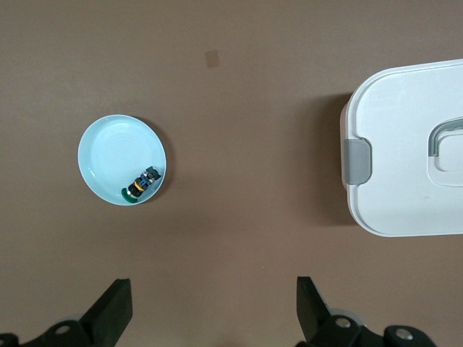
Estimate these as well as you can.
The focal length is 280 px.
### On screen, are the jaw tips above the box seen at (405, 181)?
no

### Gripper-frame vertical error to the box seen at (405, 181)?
up by 3.6 cm

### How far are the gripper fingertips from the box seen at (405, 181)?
roughly 33.9 cm

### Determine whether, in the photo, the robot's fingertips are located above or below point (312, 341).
above

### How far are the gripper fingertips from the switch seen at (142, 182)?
roughly 41.8 cm

